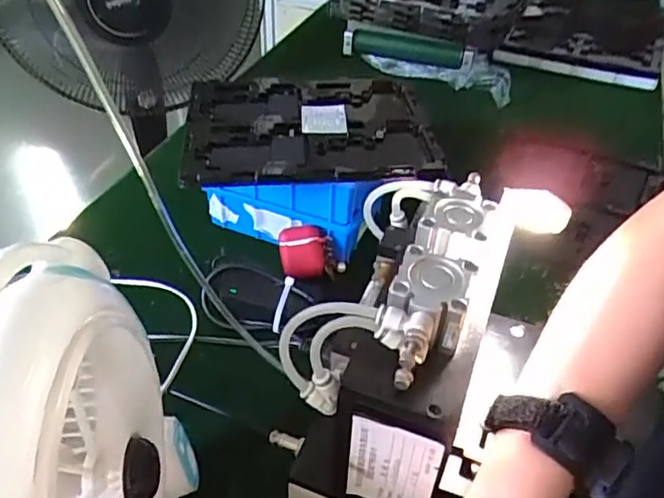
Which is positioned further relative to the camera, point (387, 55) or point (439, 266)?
point (387, 55)

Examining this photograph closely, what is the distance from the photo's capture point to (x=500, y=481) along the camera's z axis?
32.6 cm

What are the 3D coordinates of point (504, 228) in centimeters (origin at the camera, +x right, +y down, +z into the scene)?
(11.5, -1.3, 39.8)

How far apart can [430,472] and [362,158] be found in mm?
465

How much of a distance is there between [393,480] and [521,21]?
119.2 cm

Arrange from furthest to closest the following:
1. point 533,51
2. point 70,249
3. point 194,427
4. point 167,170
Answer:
point 533,51 → point 167,170 → point 194,427 → point 70,249

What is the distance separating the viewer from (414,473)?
1.198 ft

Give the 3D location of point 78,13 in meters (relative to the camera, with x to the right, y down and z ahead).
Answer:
(-0.417, -0.389, 0.950)

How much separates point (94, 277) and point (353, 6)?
1.25 m

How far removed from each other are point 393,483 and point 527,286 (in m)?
0.40

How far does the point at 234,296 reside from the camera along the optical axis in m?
0.62

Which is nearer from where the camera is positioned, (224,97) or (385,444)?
(385,444)

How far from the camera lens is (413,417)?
33.1 cm

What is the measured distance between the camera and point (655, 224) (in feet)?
1.19

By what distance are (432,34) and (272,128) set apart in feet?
2.66

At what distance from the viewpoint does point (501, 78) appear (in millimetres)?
1345

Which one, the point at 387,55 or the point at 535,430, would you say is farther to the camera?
the point at 387,55

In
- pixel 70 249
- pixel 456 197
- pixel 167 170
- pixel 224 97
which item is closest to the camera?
pixel 70 249

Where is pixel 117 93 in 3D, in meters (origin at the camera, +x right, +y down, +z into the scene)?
(-0.444, -0.323, 1.200)

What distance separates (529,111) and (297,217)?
1.940ft

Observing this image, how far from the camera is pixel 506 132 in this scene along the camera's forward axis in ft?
3.39

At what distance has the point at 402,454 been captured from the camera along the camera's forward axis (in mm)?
357

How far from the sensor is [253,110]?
0.76 m
